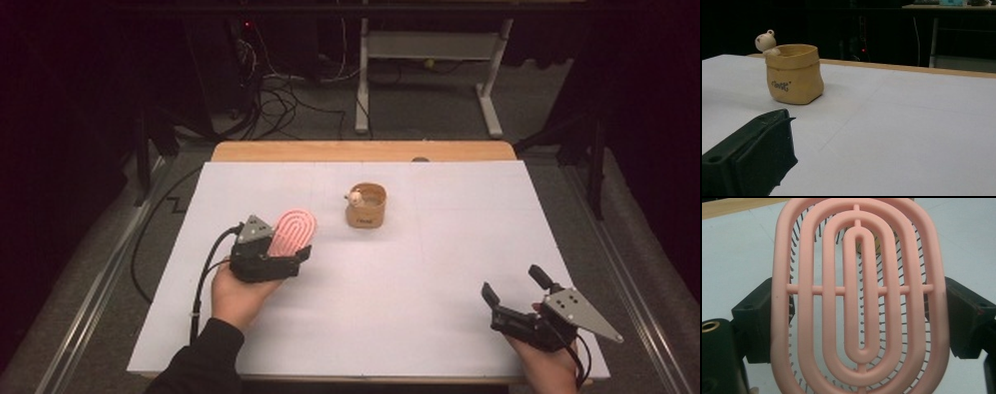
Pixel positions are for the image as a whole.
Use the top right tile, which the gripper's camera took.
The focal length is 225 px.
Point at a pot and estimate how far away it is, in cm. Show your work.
Location: (793, 73)
Edge pixels: (768, 77), (820, 72)
Apparent size = sqrt((820 - 768)^2 + (77 - 72)^2) = 52 px
True size ≈ 7.6 cm
Depth = focal length * true size / apparent size = 225 * 7.6 / 52 = 32.9 cm
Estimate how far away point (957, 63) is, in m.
1.717
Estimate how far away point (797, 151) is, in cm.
24.6
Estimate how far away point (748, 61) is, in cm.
55.8
